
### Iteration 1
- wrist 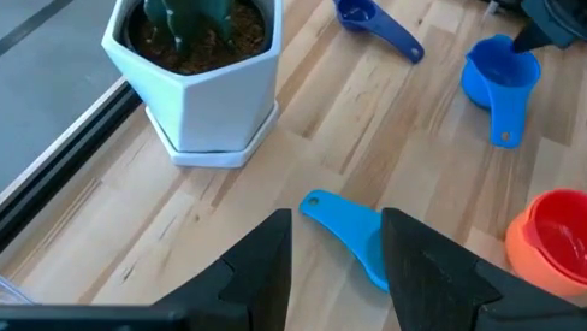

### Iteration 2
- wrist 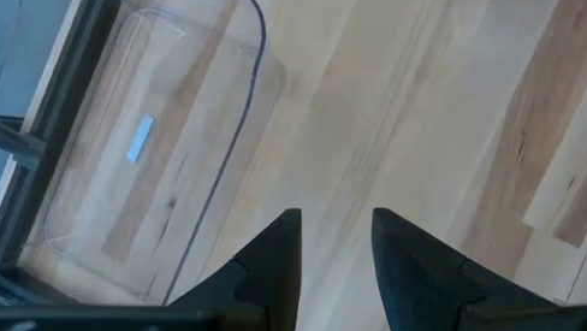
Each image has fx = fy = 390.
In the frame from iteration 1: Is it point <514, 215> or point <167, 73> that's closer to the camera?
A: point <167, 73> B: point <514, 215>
A
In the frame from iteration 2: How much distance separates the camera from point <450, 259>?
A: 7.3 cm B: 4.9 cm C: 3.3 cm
A
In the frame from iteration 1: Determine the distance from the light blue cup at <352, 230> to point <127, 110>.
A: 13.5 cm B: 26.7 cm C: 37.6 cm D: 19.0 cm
B
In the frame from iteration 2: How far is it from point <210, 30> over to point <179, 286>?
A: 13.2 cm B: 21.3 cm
B
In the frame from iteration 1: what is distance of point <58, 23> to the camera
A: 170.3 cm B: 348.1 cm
A
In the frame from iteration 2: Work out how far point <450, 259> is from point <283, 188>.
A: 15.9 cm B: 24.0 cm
B
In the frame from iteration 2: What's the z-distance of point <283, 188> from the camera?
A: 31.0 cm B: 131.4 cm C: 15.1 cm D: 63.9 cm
A
